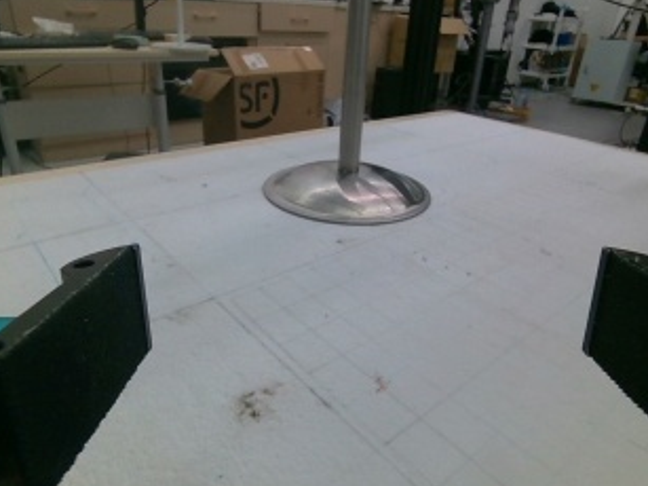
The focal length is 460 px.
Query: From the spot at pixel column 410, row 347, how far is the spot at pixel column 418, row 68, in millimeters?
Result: Close to 1981 millimeters.
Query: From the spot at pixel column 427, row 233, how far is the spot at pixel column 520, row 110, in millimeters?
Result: Close to 4161 millimeters.
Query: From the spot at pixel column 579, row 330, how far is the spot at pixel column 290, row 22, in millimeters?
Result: Close to 2952 millimeters.
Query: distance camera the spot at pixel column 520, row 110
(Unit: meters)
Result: Around 3.99 meters.
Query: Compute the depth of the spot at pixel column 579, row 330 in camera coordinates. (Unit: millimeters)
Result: It's about 245 millimeters away.
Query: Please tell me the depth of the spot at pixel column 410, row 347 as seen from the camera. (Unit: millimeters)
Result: 226 millimeters.
